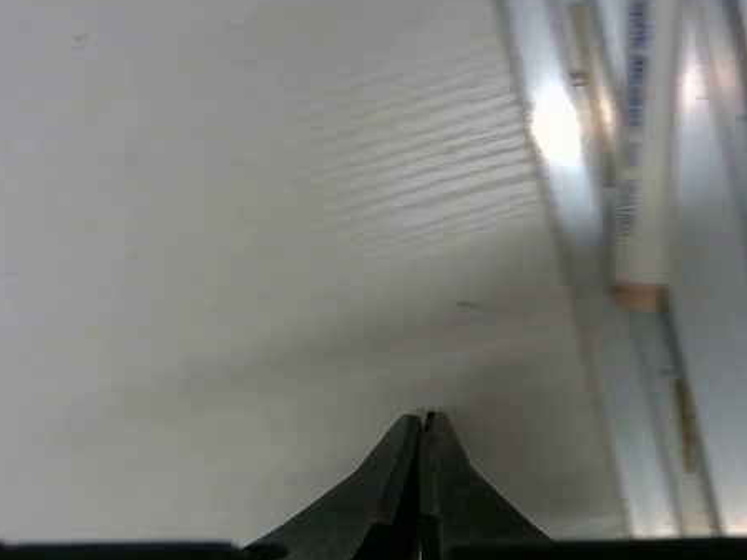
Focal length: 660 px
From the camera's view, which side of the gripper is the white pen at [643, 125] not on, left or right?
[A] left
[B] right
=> [A]
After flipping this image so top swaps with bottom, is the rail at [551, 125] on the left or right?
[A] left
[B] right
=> [B]
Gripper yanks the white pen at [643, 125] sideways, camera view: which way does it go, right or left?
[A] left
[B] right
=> [A]
